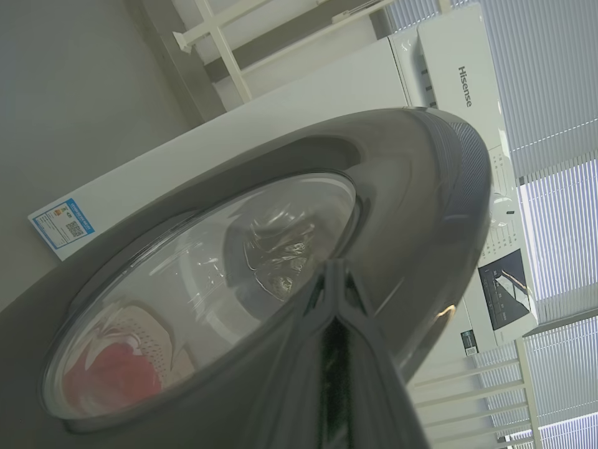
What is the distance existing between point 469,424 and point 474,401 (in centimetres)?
17.9

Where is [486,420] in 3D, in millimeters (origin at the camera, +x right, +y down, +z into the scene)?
(1111, 1172, 1679)

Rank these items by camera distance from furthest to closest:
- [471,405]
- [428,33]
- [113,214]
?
[471,405] > [113,214] > [428,33]

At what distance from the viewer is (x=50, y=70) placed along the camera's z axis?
0.731 meters

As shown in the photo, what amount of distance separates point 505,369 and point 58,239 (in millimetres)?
1987

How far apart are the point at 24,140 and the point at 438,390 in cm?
206.3

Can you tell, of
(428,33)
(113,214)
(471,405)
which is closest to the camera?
(428,33)

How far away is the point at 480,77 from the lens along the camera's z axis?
1.256 feet

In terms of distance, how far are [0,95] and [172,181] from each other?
0.433m

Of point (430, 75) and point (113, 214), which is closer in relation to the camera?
point (430, 75)

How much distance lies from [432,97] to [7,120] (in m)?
0.779

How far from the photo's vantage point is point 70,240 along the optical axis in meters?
0.599

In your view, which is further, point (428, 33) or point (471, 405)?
point (471, 405)

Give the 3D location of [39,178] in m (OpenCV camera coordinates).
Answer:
(-0.503, -0.089, 0.627)

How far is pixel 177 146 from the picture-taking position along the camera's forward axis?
0.486 meters

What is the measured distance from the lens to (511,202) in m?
0.432

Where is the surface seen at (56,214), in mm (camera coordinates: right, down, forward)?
(-435, -19, 584)

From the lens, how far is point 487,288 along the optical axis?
497 mm

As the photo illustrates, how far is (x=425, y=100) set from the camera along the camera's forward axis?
0.397m

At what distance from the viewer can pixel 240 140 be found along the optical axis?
460mm

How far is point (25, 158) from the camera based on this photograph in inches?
24.51

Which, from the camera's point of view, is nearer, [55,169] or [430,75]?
[430,75]

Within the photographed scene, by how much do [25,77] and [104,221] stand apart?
0.412 meters
